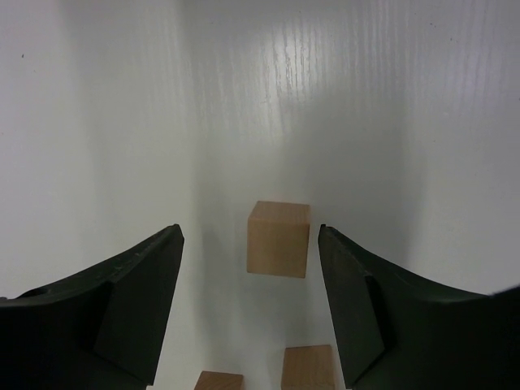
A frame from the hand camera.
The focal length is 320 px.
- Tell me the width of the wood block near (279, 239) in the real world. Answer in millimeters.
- approximately 29 mm
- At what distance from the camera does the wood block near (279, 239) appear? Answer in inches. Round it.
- approximately 6 in
